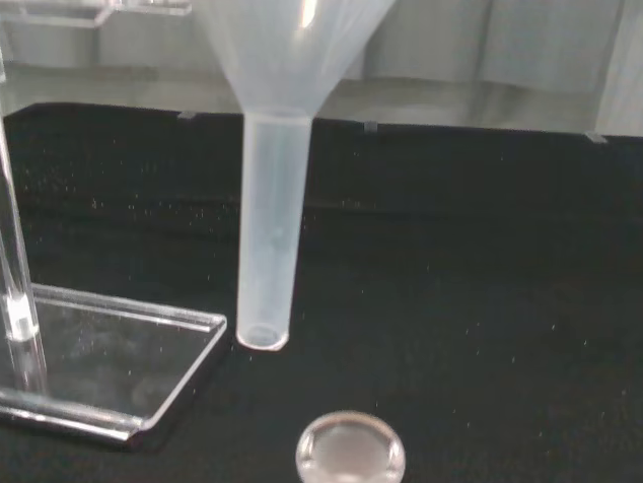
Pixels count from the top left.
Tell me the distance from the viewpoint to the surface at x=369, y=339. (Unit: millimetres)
362 millimetres.
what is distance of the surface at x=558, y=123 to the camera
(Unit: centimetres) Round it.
Depth: 116 centimetres.
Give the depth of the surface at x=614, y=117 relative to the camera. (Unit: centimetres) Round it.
About 115 centimetres.
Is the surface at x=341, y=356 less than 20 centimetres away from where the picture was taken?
no
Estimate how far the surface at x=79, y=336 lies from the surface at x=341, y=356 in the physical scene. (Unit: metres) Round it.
0.14 metres
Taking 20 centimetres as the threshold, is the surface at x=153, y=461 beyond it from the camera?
yes
